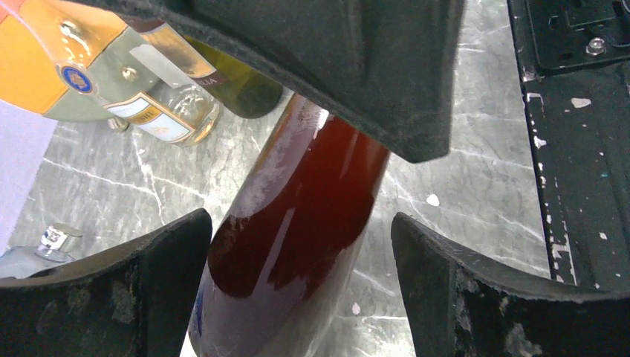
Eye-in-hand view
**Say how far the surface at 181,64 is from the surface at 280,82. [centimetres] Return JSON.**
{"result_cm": 25.0}

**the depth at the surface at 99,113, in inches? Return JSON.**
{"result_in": 16.7}

